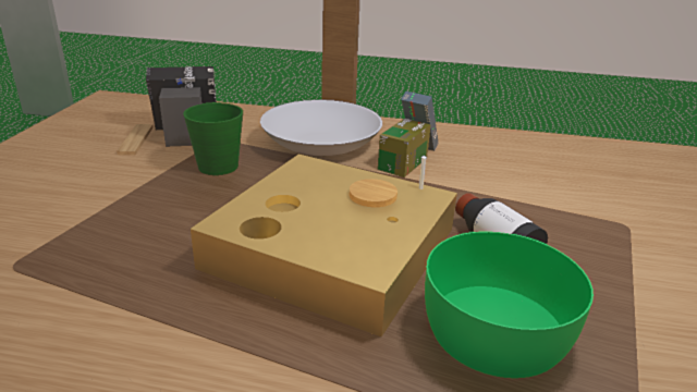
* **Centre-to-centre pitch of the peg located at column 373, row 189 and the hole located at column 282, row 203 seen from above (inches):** 4.0
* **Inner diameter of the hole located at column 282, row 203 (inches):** 1.5
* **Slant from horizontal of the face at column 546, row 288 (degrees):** 77
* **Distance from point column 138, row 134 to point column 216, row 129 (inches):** 8.5
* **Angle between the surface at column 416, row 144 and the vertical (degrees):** 1
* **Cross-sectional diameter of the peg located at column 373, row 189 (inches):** 2.1
